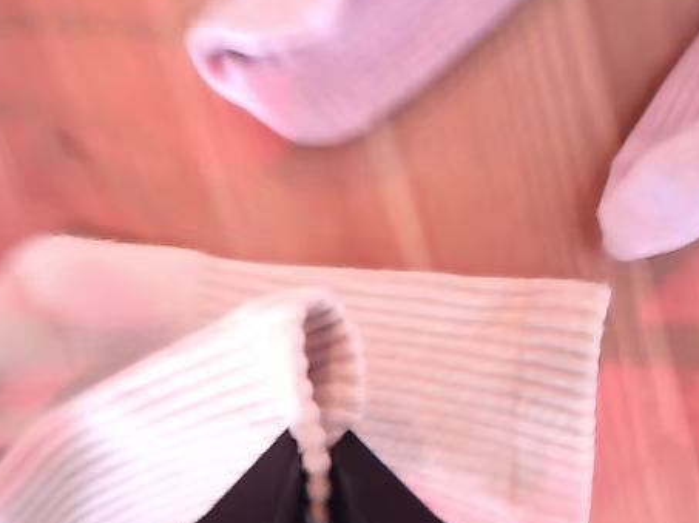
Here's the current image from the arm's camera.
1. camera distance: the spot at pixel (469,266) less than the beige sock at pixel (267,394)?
No.
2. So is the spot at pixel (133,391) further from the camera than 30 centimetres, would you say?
No.
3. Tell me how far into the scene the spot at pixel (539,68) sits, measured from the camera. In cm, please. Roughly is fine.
Depth: 16 centimetres.
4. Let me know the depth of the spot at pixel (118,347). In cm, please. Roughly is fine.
Around 16 centimetres.
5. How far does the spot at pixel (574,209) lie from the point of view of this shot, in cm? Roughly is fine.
That's 16 centimetres.
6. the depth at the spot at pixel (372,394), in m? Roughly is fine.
0.16 metres or so.
